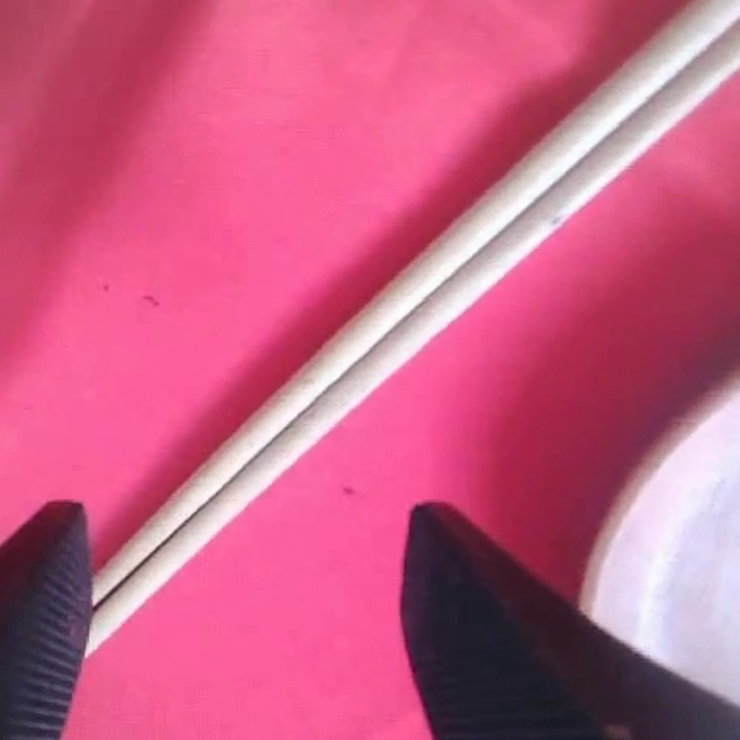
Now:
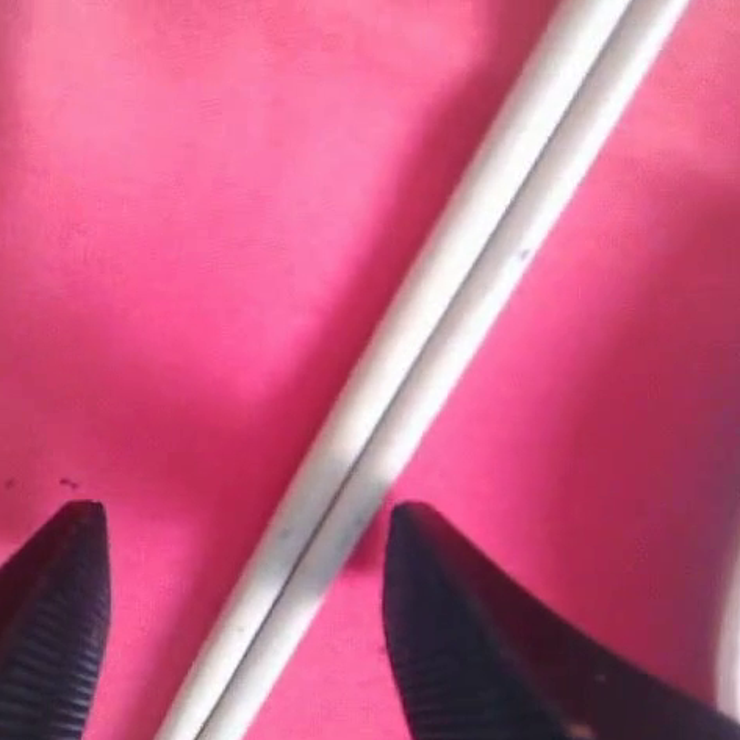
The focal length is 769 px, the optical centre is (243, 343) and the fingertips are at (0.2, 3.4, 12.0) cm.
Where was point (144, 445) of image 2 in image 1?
[223, 286]
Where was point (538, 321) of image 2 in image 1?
[549, 274]
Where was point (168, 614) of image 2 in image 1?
[199, 414]
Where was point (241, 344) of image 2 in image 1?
[319, 229]
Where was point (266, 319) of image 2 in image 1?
[343, 218]
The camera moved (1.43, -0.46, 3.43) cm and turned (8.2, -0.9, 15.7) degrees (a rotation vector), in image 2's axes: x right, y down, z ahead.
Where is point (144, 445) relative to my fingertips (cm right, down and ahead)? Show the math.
In image 1: (223, 286)
Lens distortion: small
Corrected for the turn = (223, 286) rotated by (-8.2, 0.9, -15.7) degrees = (235, 401)
Shift in x = 235 - 144 = 91 px
Pixels from centre = 235 - 243 = -8 px
Depth = (focal length * move right - pixels from centre * move ahead) / shift = (769 * 1.43 - (-8) * 3.43) / 91 = (1099.67 - (-27.44)) / 91 = 1127.11 / 91 = 12.4 cm
Right of the camera = (x - centre x) * depth / focal length = (144 - 243) * 12.4 / 769 = -1.6 cm
Down from the camera = (y - centre y) * depth / focal length = (445 - 343) * 12.4 / 769 = 1.6 cm
Offset = (right, down, depth) - fingertips = (-1.6, 1.6, 12.4) - (0.2, 3.4, 12.0) = (-1.8, -1.8, 0.4) cm
Would the fingertips close on that exact spot? maybe
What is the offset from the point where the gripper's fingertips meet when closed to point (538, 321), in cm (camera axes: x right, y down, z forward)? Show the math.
In image 1: (549, 274)
Lens distortion: small
Corrected for the turn = (549, 274) rotated by (-8.2, 0.9, -15.7) degrees = (545, 301)
Shift in y = 301 - 321 = -20 px
Pixels from centre = 301 - 343 = -42 px
Depth = (focal length * move down - pixels from centre * move ahead) / shift = (769 * (-0.46) - (-42) * 3.43) / (-20) = (-353.74 - (-144.06)) / (-20) = -209.68 / (-20) = 10.5 cm
Right of the camera = (x - centre x) * depth / focal length = (538 - 243) * 10.5 / 769 = 4.0 cm
Down from the camera = (y - centre y) * depth / focal length = (321 - 343) * 10.5 / 769 = -0.3 cm
Offset = (right, down, depth) - fingertips = (4.0, -0.3, 10.5) - (0.2, 3.4, 12.0) = (3.8, -3.7, -1.5) cm
Would the fingertips close on that exact spot? no
